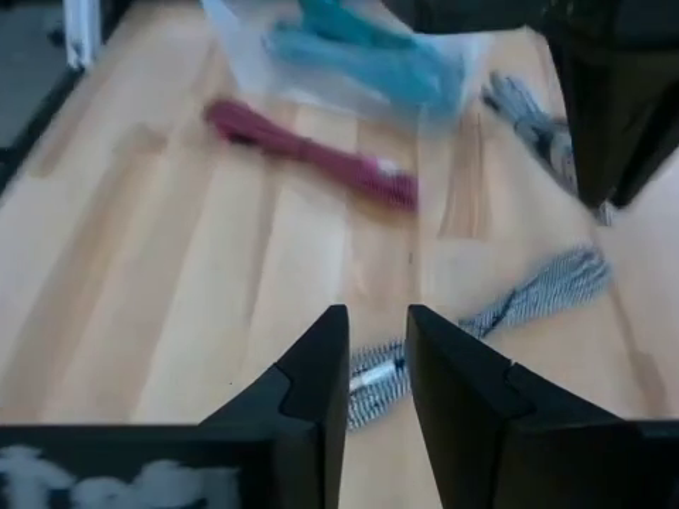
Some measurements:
### Say how far the spot at (241, 119) is from the spot at (512, 416). In m, please. Use a full sentence.
The distance from the spot at (241, 119) to the spot at (512, 416) is 0.291 m.

### Of the spot at (150, 75) and the spot at (317, 232), which lies nearer to the camera? Use a full sentence.
From the camera's viewpoint, the closer of the spot at (150, 75) and the spot at (317, 232) is the spot at (317, 232).

### Say which is nearer to the lens: the spot at (432, 173) or the spot at (512, 416). Use a full sentence.
Between the spot at (432, 173) and the spot at (512, 416), the one more in the foreground is the spot at (512, 416).

### Find the distance between the spot at (627, 135) and the spot at (150, 75). In m, please. Use a full sentence.
The distance from the spot at (627, 135) to the spot at (150, 75) is 0.351 m.

### How far into the scene is the spot at (229, 53), counting from the camera, in m? Use a full sentence.
The spot at (229, 53) is at a depth of 0.326 m.

### What distance is the spot at (627, 135) from the camera at, in m? Use a full sentence.
From the viewpoint of this photo, the spot at (627, 135) is 0.156 m away.

### How far away does the spot at (241, 119) sit from the point where this was shot, in m? Use a full sentence.
By my estimate, the spot at (241, 119) is 0.312 m from the camera.

### Estimate the distance that separates the spot at (432, 173) and the spot at (229, 53). In m, please. Reply in plain English.
Straight-line distance, the spot at (432, 173) to the spot at (229, 53): 0.168 m.

